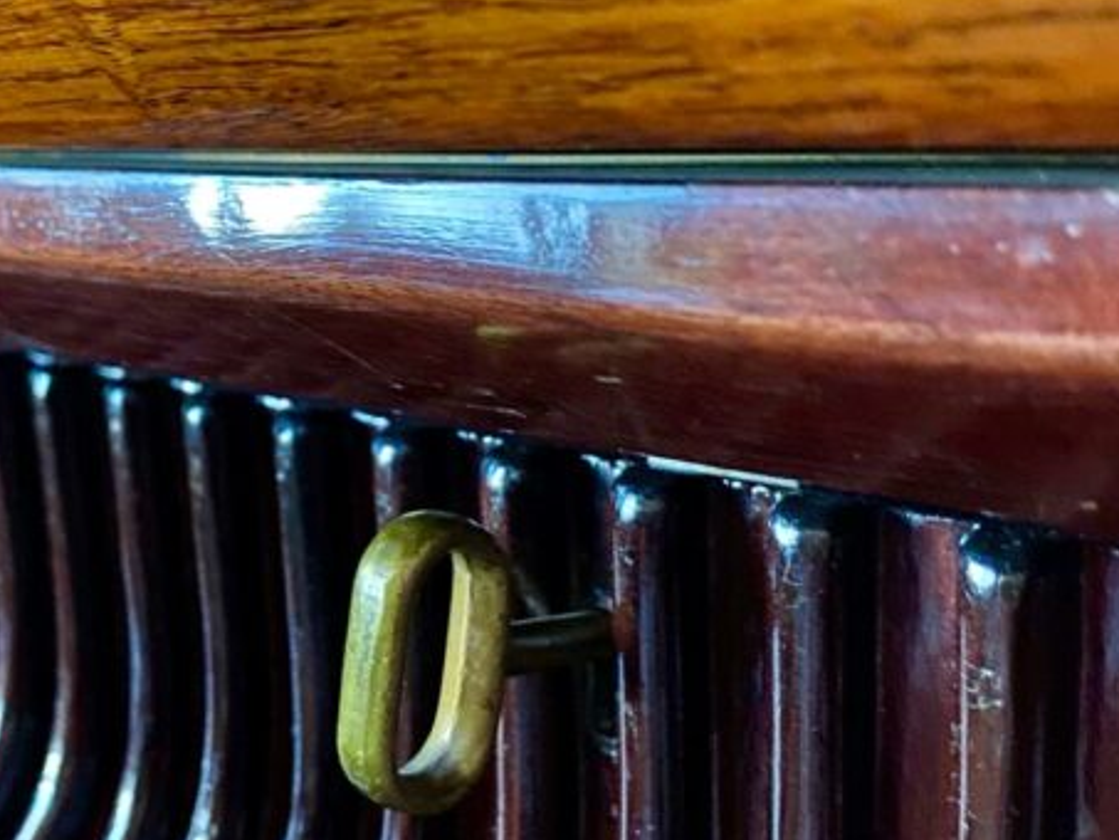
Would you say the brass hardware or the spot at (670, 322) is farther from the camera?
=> I'd go with the brass hardware.
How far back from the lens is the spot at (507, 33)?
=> That's 0.241 m.
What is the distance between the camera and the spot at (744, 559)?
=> It's roughly 0.297 m from the lens.
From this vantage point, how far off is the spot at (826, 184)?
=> 0.228 m from the camera.
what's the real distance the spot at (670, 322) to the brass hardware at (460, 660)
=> Somewhere around 0.054 m.
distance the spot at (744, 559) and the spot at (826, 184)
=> My estimate is 0.075 m.
